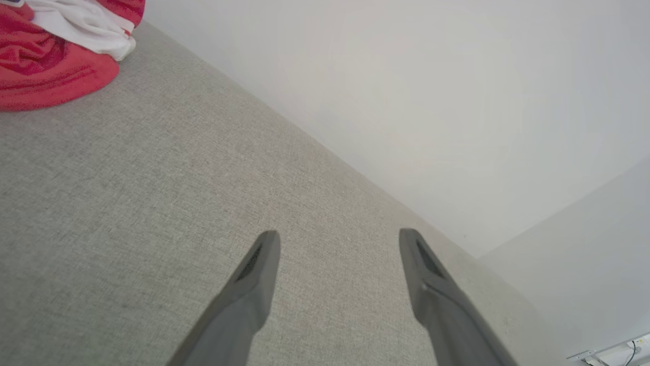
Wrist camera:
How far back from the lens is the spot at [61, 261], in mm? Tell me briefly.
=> Close to 153 mm.
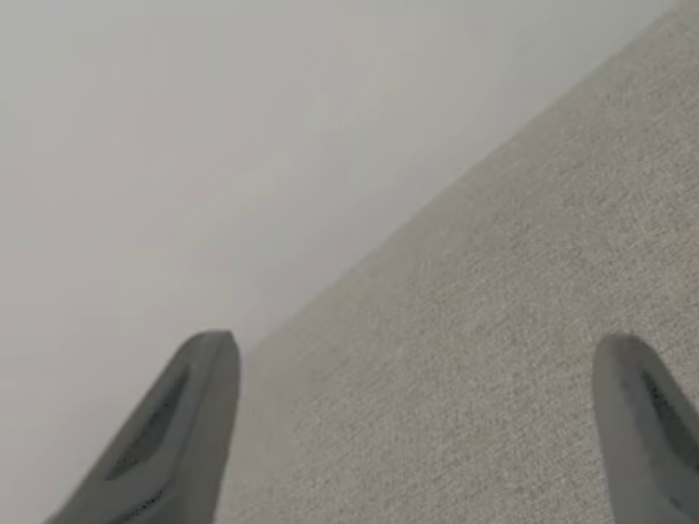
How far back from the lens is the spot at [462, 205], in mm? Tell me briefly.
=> Close to 409 mm.
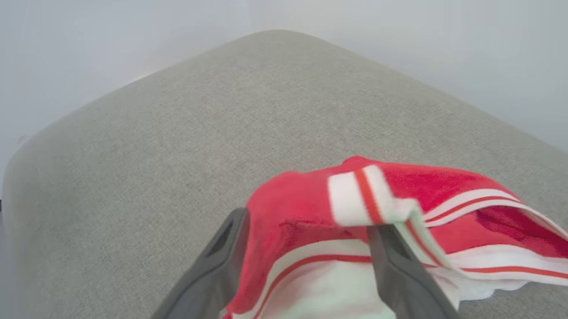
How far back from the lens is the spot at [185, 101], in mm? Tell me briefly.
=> Close to 399 mm.
